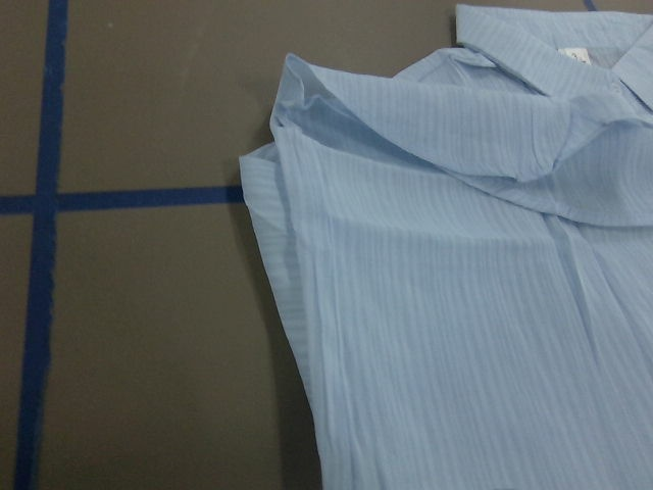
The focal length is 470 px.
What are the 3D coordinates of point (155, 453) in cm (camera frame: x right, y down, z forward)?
(-6.6, 7.9, 18.2)

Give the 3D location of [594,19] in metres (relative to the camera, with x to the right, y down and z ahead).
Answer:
(0.217, -0.185, 0.383)

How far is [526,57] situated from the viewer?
33.8 cm

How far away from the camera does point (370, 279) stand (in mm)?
229

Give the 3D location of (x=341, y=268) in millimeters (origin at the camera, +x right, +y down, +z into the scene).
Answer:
(7, 10, 226)

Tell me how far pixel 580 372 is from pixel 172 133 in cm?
24.0

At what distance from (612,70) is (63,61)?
0.374 metres

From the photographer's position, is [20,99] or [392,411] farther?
[20,99]

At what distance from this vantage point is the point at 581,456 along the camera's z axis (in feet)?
0.714

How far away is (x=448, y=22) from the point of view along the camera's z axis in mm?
341

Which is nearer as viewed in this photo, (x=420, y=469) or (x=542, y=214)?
(x=420, y=469)

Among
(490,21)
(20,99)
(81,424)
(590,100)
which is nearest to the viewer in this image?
(81,424)

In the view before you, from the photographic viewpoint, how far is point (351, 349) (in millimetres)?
212

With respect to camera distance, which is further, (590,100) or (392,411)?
(590,100)

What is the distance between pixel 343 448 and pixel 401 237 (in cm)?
10.4

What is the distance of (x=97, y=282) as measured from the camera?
0.206m

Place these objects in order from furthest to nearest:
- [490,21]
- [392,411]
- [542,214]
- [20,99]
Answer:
[490,21]
[542,214]
[20,99]
[392,411]

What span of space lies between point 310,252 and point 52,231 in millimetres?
116

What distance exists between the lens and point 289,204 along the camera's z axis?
0.759 ft

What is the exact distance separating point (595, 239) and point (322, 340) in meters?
0.178

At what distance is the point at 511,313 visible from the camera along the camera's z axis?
241mm

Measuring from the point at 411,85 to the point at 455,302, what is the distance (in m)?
0.126

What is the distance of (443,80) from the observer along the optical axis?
1.019 ft
